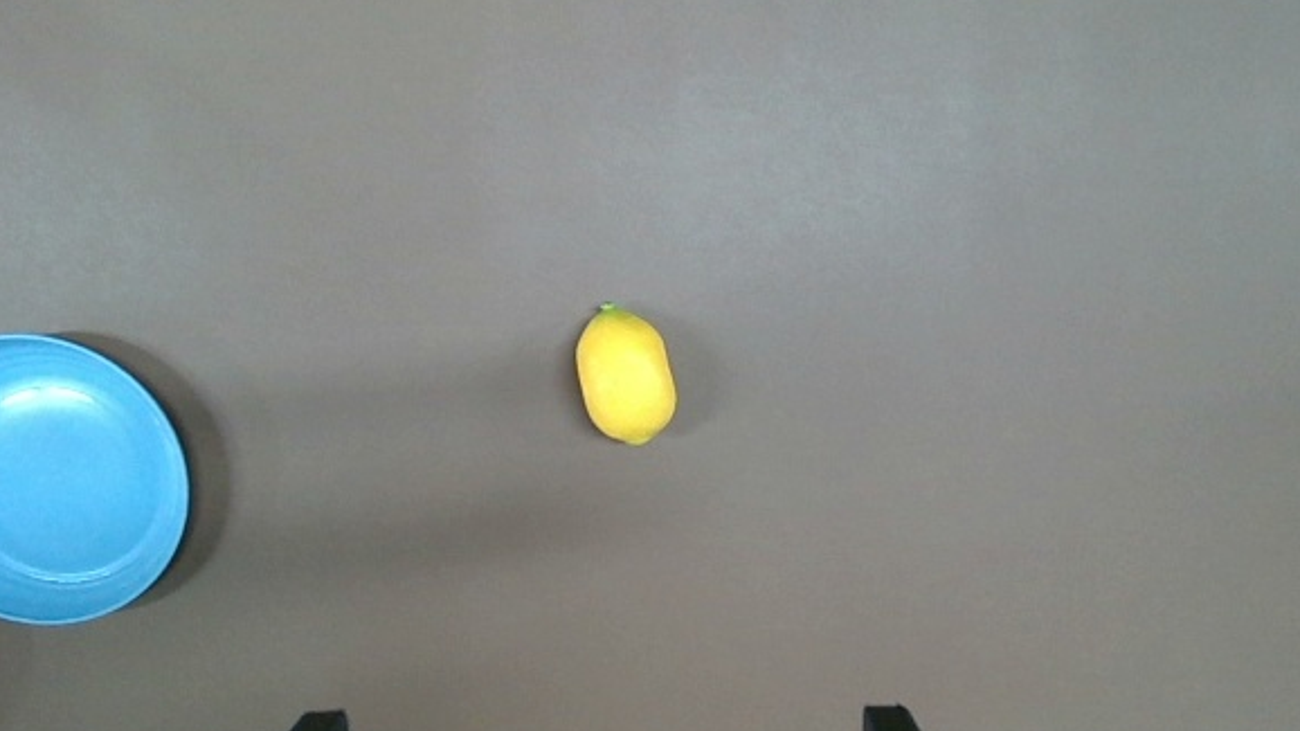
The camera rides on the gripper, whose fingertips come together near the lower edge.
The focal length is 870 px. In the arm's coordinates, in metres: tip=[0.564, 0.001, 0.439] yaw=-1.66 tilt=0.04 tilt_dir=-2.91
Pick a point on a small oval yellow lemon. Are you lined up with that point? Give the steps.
Small oval yellow lemon: at (628, 390)
Going straight down, the gripper lands at: (635, 402)
Offset right in the image ≈ -0.005 m
Offset up in the image ≈ 0.008 m
Image right, in the arm's axes = (cos(yaw), sin(yaw)) = (cos(-1.66), sin(-1.66)) = (-0.089, -0.996)
Image up, in the arm's axes = (-sin(yaw), cos(yaw)) = (0.996, -0.089)
Move = offset right · image right + offset up · image up = -0.005 · (-0.089, -0.996) + 0.008 · (0.996, -0.089) = (0.008, 0.004) m
New position = tip + move = (0.564, 0.001) + (0.008, 0.004) = (0.572, 0.005) m
Distance to move = √(0.008² + 0.004²) = 0.009 m
Lined up (within 0.02 m)? 0.009 < 0.02, so yes
